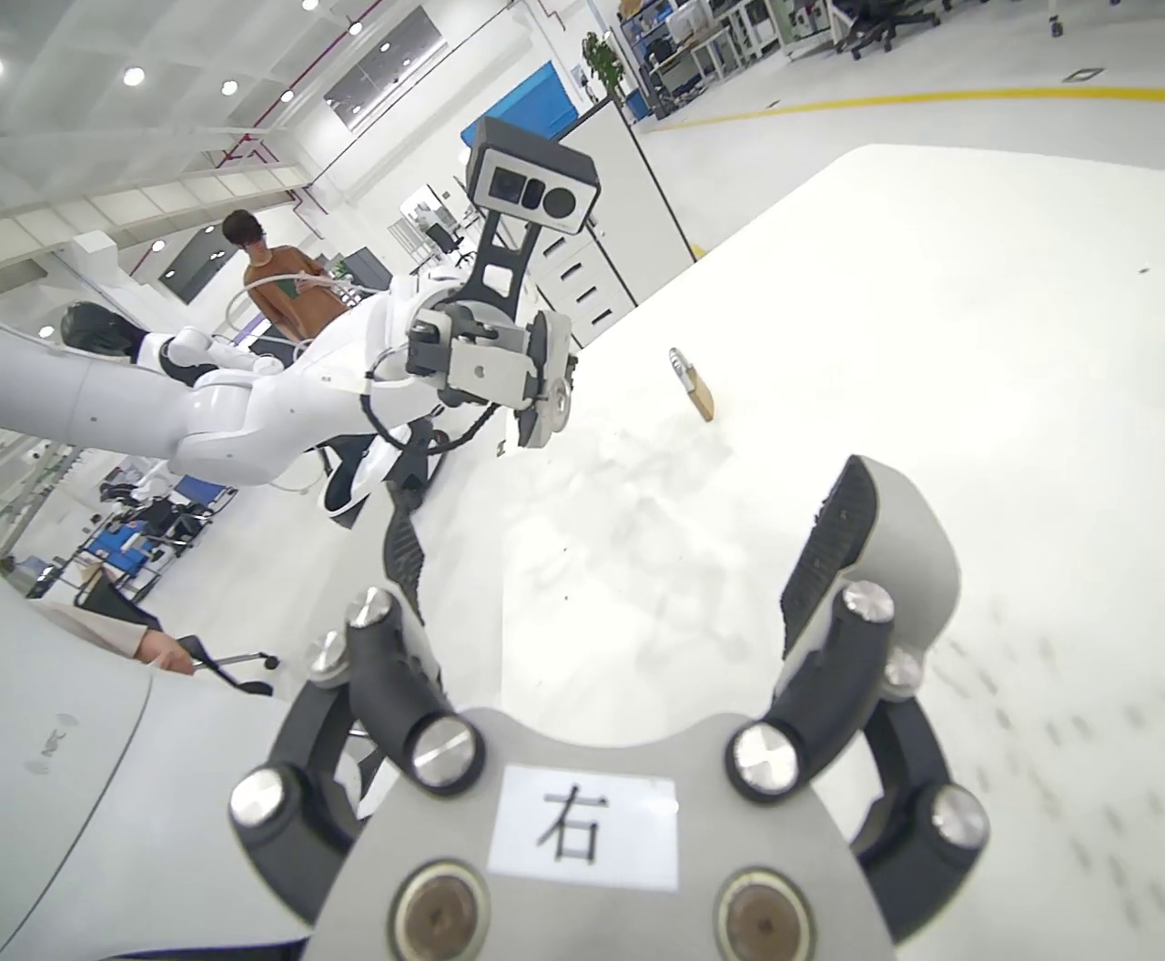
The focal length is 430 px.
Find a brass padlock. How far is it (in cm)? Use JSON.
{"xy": [696, 390], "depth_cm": 36.1}
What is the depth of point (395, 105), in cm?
512.7
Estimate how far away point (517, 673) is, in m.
0.33
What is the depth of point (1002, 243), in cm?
29.3
